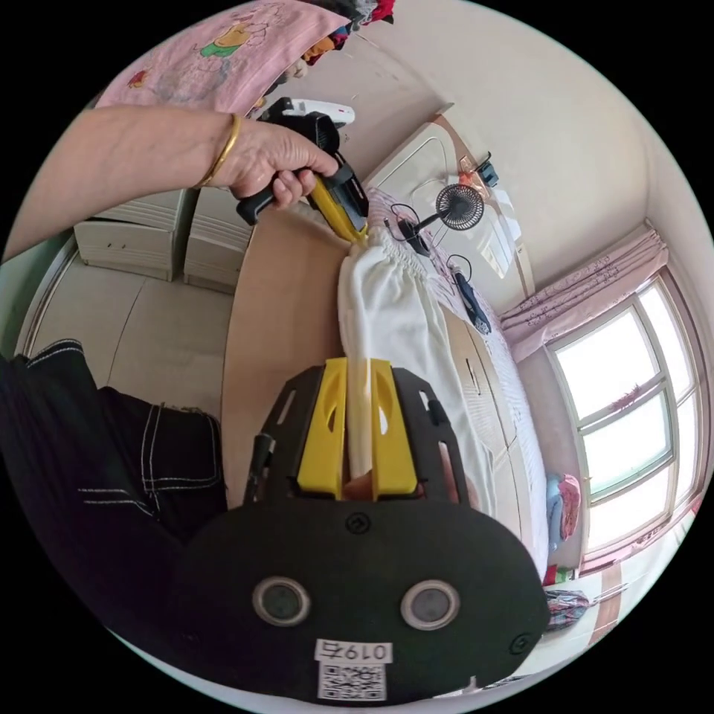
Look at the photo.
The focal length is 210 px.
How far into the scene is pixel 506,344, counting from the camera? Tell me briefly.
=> The image puts pixel 506,344 at a depth of 241 cm.
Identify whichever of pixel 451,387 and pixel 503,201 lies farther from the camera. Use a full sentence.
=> Of pixel 451,387 and pixel 503,201, the one with the larger depth is pixel 503,201.
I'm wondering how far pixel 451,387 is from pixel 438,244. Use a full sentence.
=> Measured point to point, pixel 438,244 and pixel 451,387 are 136 cm apart.
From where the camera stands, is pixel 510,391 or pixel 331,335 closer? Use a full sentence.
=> Of pixel 510,391 and pixel 331,335, the camera is closer to pixel 331,335.
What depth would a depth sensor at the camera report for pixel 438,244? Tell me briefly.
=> Looking through the camera, pixel 438,244 is about 136 cm away.
